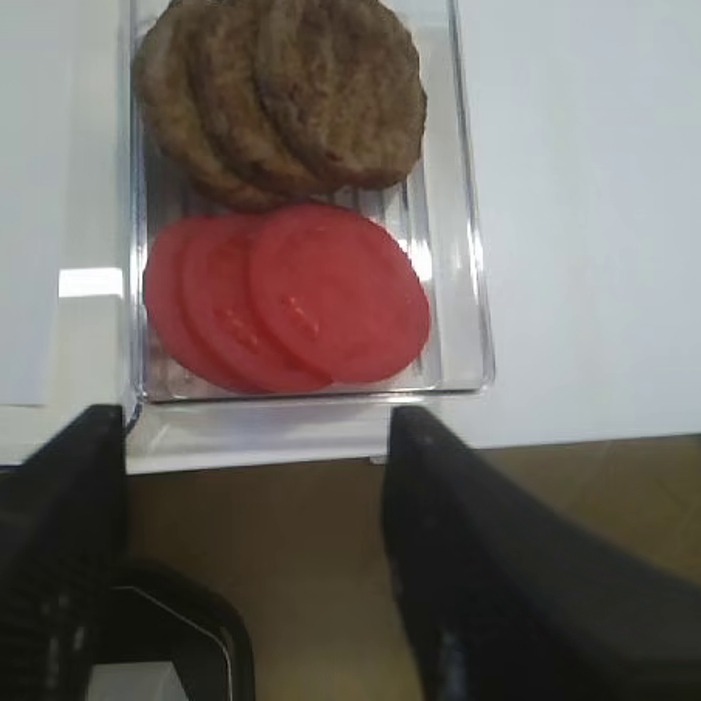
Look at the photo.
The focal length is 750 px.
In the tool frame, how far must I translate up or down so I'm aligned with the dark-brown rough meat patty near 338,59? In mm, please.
48 millimetres up
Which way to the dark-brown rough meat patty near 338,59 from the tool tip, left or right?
right
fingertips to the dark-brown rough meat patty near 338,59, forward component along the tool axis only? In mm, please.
219 millimetres
